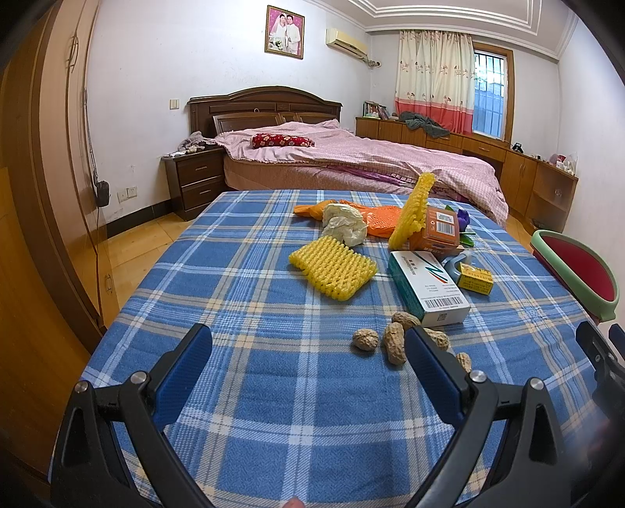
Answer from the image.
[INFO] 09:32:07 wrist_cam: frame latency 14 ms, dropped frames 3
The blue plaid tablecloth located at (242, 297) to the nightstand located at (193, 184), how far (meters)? Around 1.709 metres.
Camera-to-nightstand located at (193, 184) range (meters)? Its depth is about 1.591 metres.
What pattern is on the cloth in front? A plaid check.
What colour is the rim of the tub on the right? The rim of the tub is green.
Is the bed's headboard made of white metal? No, it's dark brown wood.
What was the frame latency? 14 ms
